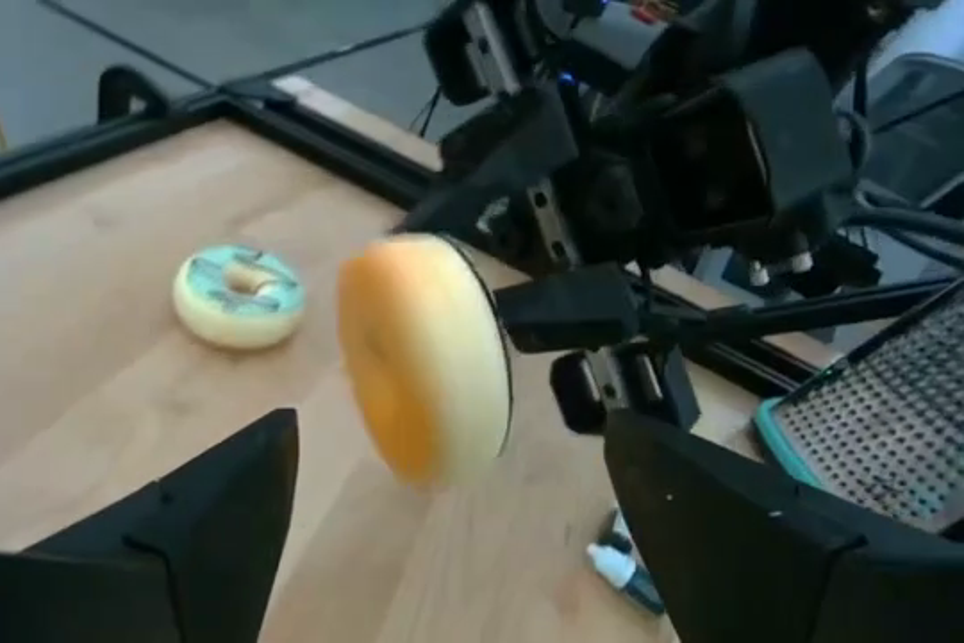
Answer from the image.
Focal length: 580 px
sideways move needed to align with the donut near (240, 293)? Left by 11.0 centimetres
How far forward must the end effector still travel before its fingertips come level with the donut near (240, 293)? 25.2 centimetres
